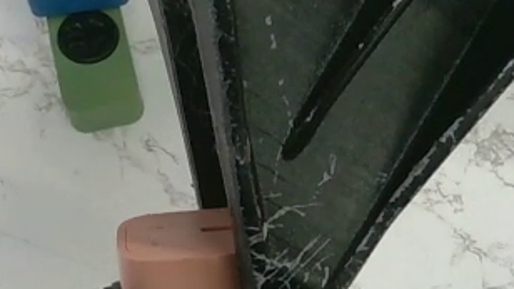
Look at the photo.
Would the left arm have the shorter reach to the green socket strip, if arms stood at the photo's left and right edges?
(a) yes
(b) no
a
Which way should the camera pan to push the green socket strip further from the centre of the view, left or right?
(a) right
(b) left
a
